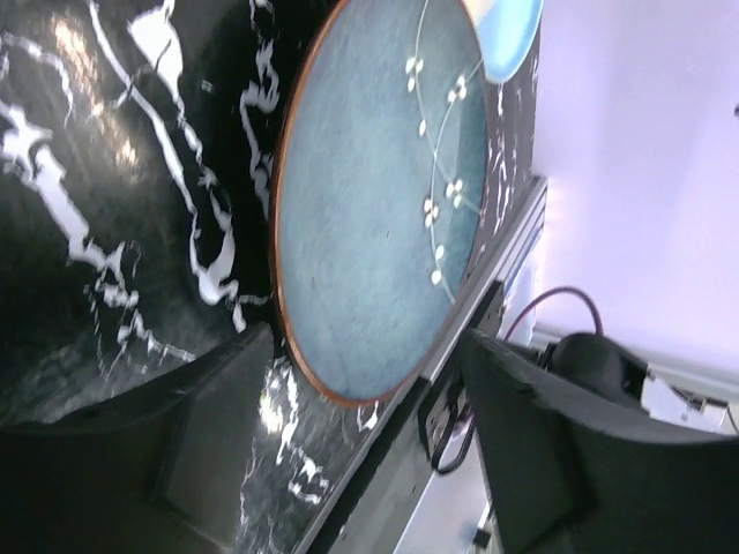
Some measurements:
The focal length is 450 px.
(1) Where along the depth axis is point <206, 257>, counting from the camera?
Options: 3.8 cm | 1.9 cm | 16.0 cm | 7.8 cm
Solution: 16.0 cm
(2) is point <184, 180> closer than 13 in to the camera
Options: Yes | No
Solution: Yes
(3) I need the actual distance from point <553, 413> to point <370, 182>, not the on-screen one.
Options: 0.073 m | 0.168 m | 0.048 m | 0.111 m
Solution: 0.168 m
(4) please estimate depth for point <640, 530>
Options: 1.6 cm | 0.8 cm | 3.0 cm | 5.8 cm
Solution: 5.8 cm
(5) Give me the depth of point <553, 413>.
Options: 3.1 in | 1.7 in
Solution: 3.1 in
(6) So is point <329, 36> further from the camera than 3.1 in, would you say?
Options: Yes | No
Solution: Yes
